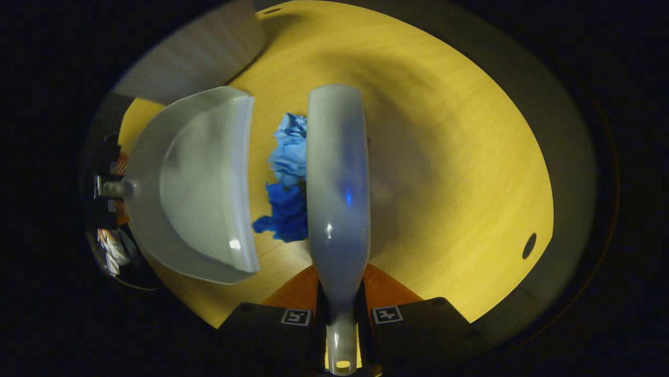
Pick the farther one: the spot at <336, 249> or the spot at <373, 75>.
I'd go with the spot at <373, 75>.
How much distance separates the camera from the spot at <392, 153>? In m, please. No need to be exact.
I'd say 0.12 meters.
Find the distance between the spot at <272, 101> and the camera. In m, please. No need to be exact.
It's 0.13 meters away.
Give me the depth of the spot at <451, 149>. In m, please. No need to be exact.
It's roughly 0.11 meters from the lens.
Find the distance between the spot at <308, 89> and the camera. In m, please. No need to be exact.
0.12 meters or so.
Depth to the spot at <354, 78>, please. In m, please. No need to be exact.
I'd estimate 0.12 meters.
